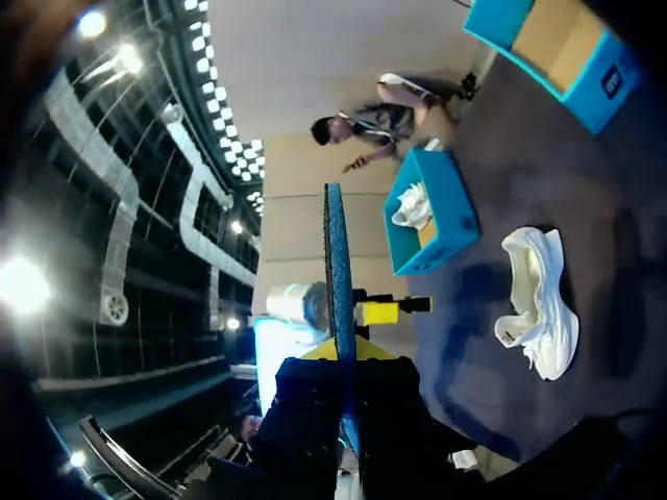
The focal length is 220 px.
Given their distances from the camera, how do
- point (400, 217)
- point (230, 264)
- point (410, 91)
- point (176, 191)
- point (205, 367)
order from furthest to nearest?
1. point (230, 264)
2. point (205, 367)
3. point (176, 191)
4. point (410, 91)
5. point (400, 217)

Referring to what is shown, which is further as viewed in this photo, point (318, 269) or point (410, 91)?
point (318, 269)

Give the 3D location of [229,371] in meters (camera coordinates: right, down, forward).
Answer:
(-3.382, 3.280, 4.955)

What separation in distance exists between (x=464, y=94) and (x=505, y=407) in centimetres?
191.2

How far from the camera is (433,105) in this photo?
981 mm

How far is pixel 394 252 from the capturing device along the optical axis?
0.862 metres

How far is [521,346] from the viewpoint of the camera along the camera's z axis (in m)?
0.349

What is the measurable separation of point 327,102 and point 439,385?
1904mm

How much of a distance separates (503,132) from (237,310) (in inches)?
263.18

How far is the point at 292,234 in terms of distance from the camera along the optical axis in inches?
97.14

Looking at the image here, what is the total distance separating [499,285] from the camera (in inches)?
17.43

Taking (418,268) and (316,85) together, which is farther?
(316,85)

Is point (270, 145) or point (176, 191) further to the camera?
point (176, 191)

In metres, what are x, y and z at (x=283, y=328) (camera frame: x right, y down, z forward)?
(-0.575, 0.645, 1.821)

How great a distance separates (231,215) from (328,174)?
4245 millimetres

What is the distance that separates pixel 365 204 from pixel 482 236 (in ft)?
7.392

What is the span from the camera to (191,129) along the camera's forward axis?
10.638 feet

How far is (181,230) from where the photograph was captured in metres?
3.727

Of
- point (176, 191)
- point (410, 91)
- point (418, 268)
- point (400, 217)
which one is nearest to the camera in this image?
point (418, 268)

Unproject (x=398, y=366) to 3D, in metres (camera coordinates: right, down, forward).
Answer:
(0.021, 0.047, 0.084)

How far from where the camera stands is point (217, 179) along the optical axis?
4.797 meters

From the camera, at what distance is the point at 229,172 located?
497.4cm

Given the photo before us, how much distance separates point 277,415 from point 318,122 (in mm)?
1545
